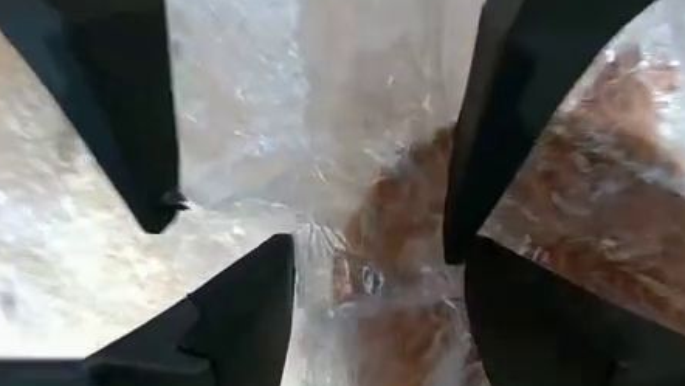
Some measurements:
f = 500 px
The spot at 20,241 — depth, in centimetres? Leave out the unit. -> 23.8
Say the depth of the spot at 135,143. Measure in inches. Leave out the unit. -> 4.6
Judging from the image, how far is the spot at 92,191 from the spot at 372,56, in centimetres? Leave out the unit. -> 14.4
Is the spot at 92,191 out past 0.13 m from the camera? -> Yes
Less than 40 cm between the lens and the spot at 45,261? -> Yes
